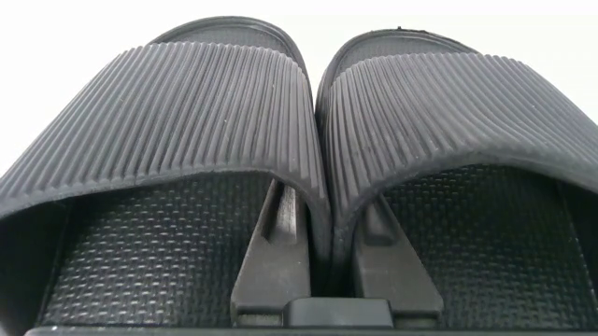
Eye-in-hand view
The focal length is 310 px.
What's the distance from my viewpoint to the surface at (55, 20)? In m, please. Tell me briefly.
The range from the camera to the surface at (55, 20) is 0.222 m.

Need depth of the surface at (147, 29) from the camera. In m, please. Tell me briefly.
The surface at (147, 29) sits 0.230 m from the camera.

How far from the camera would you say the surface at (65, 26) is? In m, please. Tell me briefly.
The surface at (65, 26) has a depth from the camera of 0.225 m.

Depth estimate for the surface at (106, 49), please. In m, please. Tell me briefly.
In this image, the depth of the surface at (106, 49) is roughly 0.237 m.

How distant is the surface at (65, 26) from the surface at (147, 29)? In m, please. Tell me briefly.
As the crow flies, the surface at (147, 29) to the surface at (65, 26) is 0.059 m.

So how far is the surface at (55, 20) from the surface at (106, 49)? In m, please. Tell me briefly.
The distance of the surface at (55, 20) from the surface at (106, 49) is about 0.036 m.

